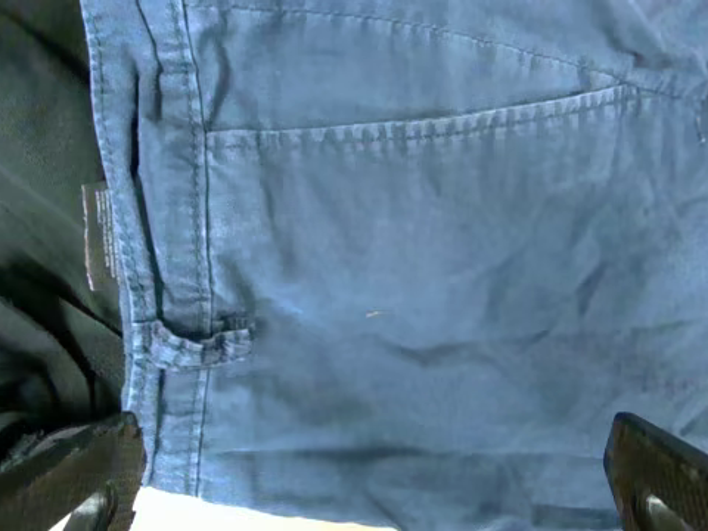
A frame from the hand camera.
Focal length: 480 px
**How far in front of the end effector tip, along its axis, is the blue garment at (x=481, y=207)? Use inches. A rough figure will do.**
Roughly 6 inches ahead of the tips.

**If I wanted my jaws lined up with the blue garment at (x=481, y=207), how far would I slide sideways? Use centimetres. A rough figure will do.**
5 centimetres to the right, more or less.

